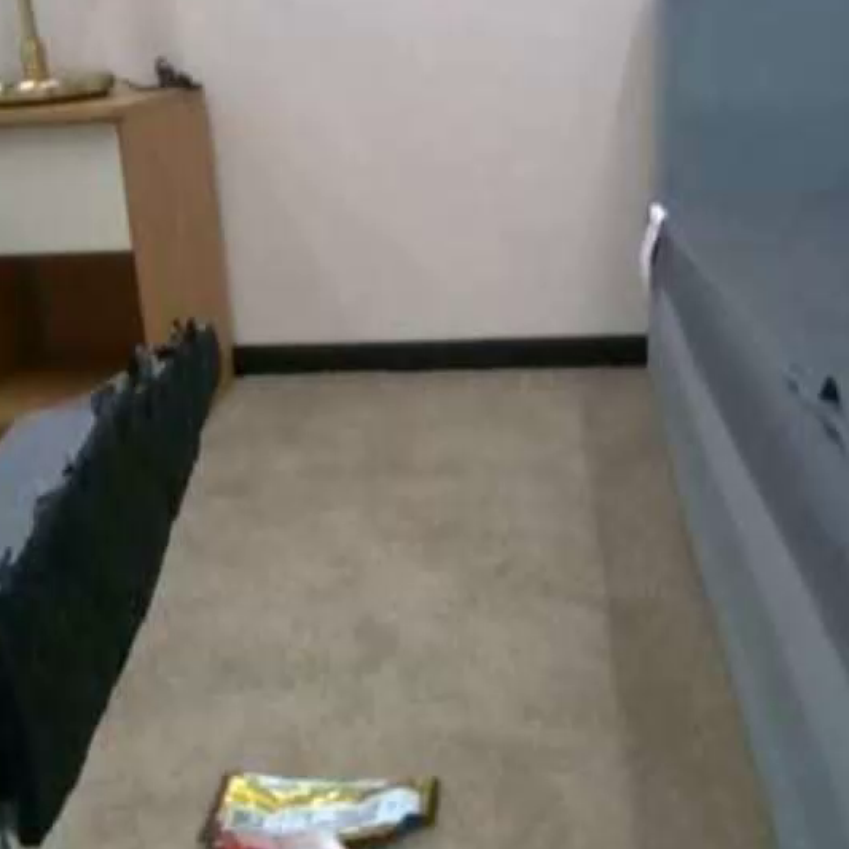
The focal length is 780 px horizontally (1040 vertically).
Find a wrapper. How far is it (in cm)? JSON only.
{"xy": [319, 816], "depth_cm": 70.8}
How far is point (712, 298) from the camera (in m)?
0.794
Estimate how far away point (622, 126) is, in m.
1.427
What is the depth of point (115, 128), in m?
1.143
